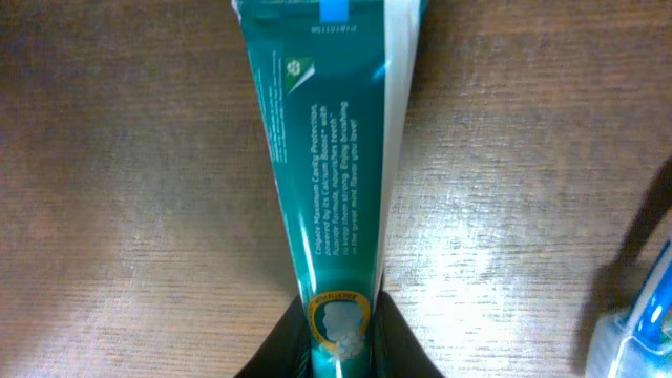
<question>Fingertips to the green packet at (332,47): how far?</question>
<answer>About 7.0 centimeters.</answer>
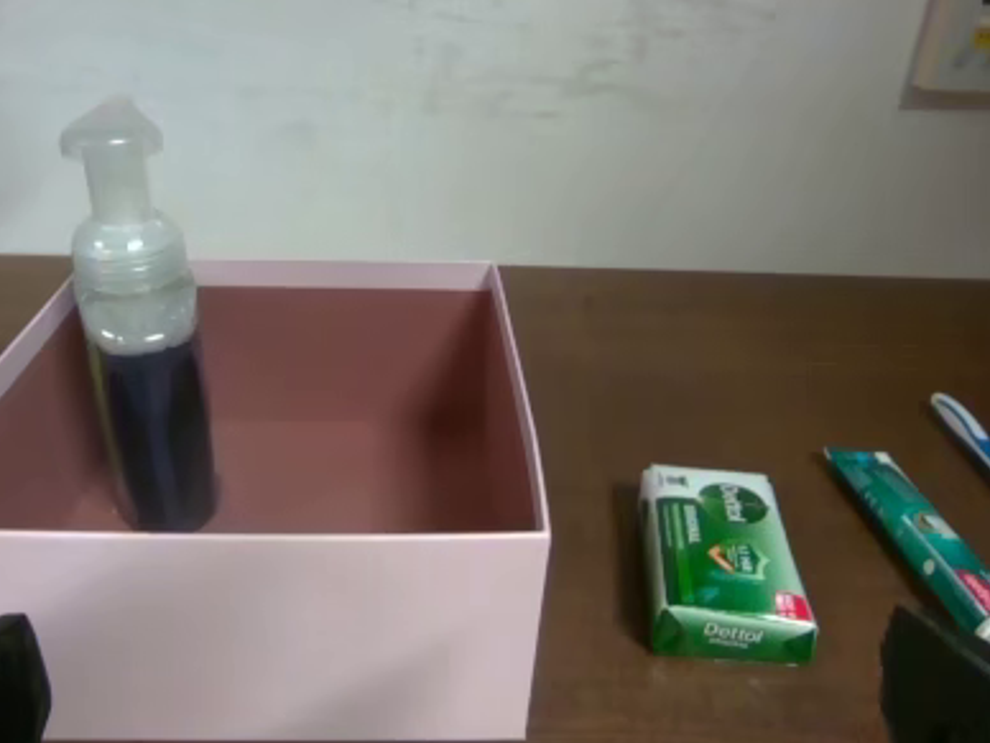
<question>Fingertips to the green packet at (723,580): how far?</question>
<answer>About 24.2 centimeters.</answer>
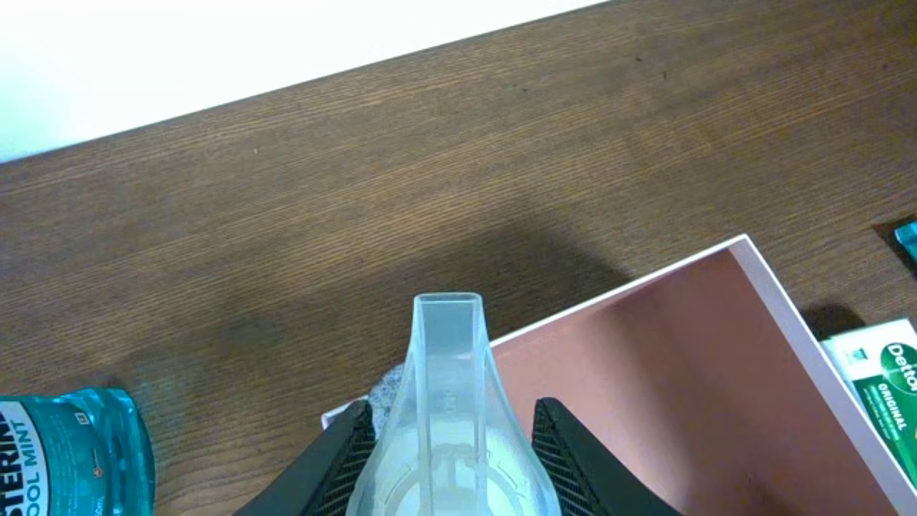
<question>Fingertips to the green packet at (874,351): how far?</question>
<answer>About 28.1 centimeters.</answer>
